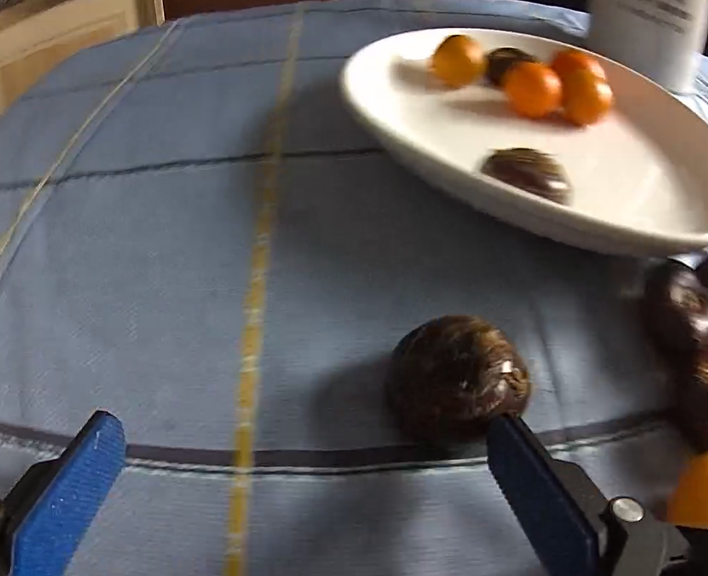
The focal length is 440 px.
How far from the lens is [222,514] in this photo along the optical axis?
4.48 inches

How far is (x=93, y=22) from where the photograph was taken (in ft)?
2.70

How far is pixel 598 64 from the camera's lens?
28.5 centimetres

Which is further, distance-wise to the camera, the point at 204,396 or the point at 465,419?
the point at 204,396

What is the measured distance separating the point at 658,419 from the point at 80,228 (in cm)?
27.6

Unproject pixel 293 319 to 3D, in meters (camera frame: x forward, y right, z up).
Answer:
(0.161, -0.022, -0.012)

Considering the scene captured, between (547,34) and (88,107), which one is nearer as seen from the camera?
(88,107)

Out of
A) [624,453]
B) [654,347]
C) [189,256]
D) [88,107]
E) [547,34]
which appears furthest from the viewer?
[547,34]

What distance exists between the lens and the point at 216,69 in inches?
13.22

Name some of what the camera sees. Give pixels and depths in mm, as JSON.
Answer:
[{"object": "white plate", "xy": [663, 194], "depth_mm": 208}, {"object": "lone dark brown fruit", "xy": [458, 388], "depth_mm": 113}, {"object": "wooden cabinet", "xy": [51, 28], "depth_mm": 798}]

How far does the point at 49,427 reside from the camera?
5.01 inches

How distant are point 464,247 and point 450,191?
0.03 meters

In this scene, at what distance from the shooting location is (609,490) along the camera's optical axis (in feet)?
0.38

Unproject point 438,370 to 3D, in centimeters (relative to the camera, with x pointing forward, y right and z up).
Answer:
(11.7, 2.3, -2.2)

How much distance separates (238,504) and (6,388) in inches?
4.37

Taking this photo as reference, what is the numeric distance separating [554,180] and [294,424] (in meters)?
0.14

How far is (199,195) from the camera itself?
8.37 inches

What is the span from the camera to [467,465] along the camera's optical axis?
4.90 inches
